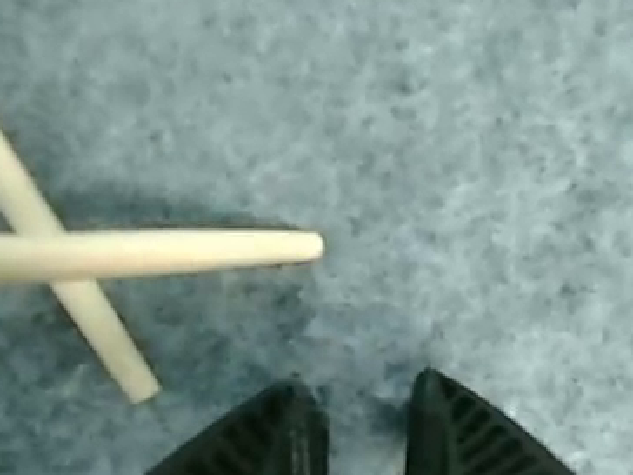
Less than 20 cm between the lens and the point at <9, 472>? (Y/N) Y
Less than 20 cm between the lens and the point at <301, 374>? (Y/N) Y
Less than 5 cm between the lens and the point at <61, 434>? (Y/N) N
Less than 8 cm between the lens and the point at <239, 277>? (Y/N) N
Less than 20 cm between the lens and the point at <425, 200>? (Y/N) Y
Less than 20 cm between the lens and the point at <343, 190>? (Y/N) Y
